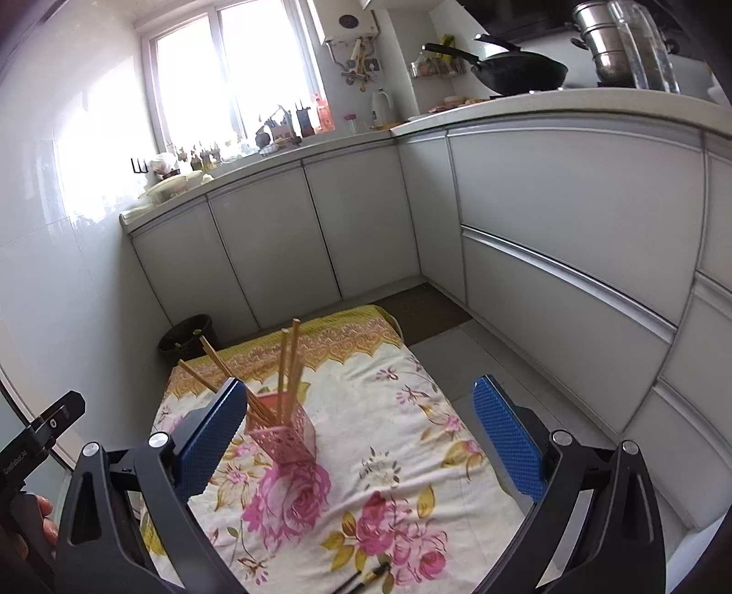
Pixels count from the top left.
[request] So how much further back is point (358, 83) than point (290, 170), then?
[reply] around 32.1 cm
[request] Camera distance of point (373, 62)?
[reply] around 125.5 cm
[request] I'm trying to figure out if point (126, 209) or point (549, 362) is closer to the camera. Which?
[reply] point (549, 362)
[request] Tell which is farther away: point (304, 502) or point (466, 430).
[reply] point (466, 430)
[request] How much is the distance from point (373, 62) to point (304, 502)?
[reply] around 199.0 cm
